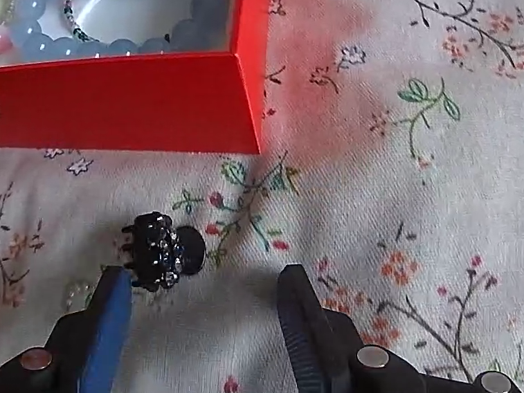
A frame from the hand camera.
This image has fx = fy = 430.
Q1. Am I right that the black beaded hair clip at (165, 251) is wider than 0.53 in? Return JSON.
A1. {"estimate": true}

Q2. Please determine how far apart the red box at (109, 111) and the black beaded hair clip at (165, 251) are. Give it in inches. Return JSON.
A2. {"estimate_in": 2.0}

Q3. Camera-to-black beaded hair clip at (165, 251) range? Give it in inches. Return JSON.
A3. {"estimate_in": 5.5}

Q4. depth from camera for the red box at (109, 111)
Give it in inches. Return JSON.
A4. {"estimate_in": 5.4}

